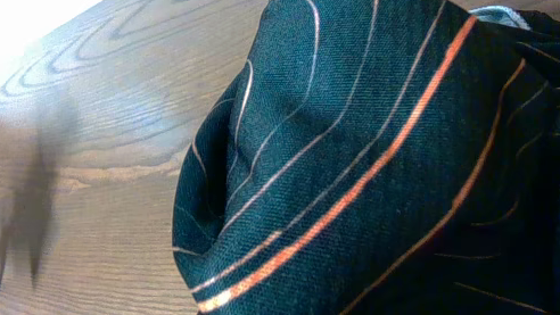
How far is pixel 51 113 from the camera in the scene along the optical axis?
1.919 feet

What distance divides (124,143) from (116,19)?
25.1 cm

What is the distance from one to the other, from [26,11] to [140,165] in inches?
19.68

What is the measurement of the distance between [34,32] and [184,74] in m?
0.520

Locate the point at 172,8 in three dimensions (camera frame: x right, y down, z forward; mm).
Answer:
(-145, -201, 490)

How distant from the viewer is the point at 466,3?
0.858ft

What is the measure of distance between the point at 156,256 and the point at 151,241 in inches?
0.66

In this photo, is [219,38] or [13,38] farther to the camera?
[13,38]

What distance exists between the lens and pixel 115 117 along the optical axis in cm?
47.2

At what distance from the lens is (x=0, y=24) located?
0.713 meters

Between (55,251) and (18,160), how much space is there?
24.3 centimetres

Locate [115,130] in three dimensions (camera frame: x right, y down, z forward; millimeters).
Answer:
(-207, -35, 461)

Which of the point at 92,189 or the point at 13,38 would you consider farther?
the point at 13,38

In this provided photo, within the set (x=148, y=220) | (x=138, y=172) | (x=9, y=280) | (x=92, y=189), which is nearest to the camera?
(x=148, y=220)

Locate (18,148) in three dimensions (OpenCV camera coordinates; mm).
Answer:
(-439, -15, 610)

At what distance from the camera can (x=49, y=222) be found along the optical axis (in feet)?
1.552

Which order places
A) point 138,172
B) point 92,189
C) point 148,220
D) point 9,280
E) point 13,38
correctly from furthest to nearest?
1. point 13,38
2. point 9,280
3. point 92,189
4. point 138,172
5. point 148,220

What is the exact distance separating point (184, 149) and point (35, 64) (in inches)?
20.94

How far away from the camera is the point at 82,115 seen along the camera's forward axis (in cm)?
52.3

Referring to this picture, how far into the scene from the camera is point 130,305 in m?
0.342

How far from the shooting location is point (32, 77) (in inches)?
27.13

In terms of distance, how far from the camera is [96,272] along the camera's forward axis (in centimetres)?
38.6
